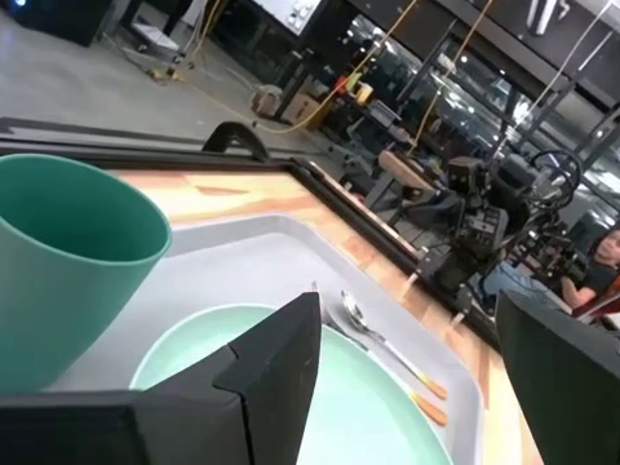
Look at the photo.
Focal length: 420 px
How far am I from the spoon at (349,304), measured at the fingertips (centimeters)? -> 39.1 cm
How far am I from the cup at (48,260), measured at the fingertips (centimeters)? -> 14.8 cm
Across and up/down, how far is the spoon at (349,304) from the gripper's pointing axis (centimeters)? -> left 3.5 cm, down 18.8 cm
